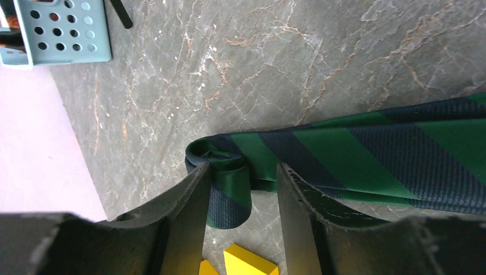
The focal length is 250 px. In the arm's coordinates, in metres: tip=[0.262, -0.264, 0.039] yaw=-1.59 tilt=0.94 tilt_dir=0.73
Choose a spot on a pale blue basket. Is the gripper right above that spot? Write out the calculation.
Pale blue basket: at (68, 40)
Going straight down, the gripper lands at: (261, 162)
Offset right in the picture ≈ -0.244 m
Offset up in the picture ≈ 0.093 m
Picture right, in the arm's axes = (cos(yaw), sin(yaw)) = (cos(-1.59), sin(-1.59)) = (-0.019, -1.000)
Picture up, in the arm's axes = (-sin(yaw), cos(yaw)) = (1.000, -0.019)
Move = offset right · picture right + offset up · picture up = -0.244 · (-0.019, -1.000) + 0.093 · (1.000, -0.019) = (0.098, 0.242) m
Goal = tip + move = (0.262, -0.264) + (0.098, 0.242) = (0.360, -0.022) m
Distance to move = √(0.098² + 0.242²) = 0.261 m
Lined up (within 0.02 m)? 0.261 ≥ 0.02, so no
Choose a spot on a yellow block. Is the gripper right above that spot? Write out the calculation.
Yellow block: at (243, 263)
Going straight down, the gripper lands at: (261, 162)
Offset right in the picture ≈ -0.019 m
Offset up in the picture ≈ -0.092 m
Picture right, in the arm's axes = (cos(yaw), sin(yaw)) = (cos(-1.59), sin(-1.59)) = (-0.019, -1.000)
Picture up, in the arm's axes = (-sin(yaw), cos(yaw)) = (1.000, -0.019)
Move = offset right · picture right + offset up · picture up = -0.019 · (-0.019, -1.000) + (-0.092) · (1.000, -0.019) = (-0.092, 0.021) m
Goal = tip + move = (0.262, -0.264) + (-0.092, 0.021) = (0.170, -0.243) m
Distance to move = √((-0.092)² + 0.021²) = 0.094 m
Lined up (within 0.02 m)? 0.094 ≥ 0.02, so no
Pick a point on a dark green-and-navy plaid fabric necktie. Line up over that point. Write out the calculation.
Dark green-and-navy plaid fabric necktie: at (397, 156)
Going straight down, the gripper lands at: (261, 162)
Offset right in the picture ≈ 0.076 m
Offset up in the picture ≈ 0.021 m
Picture right, in the arm's axes = (cos(yaw), sin(yaw)) = (cos(-1.59), sin(-1.59)) = (-0.019, -1.000)
Picture up, in the arm's axes = (-sin(yaw), cos(yaw)) = (1.000, -0.019)
Move = offset right · picture right + offset up · picture up = 0.076 · (-0.019, -1.000) + 0.021 · (1.000, -0.019) = (0.020, -0.076) m
Goal = tip + move = (0.262, -0.264) + (0.020, -0.076) = (0.282, -0.340) m
Distance to move = √(0.020² + (-0.076)²) = 0.079 m
Lined up already (within 0.02 m)? 0.079 ≥ 0.02, so no
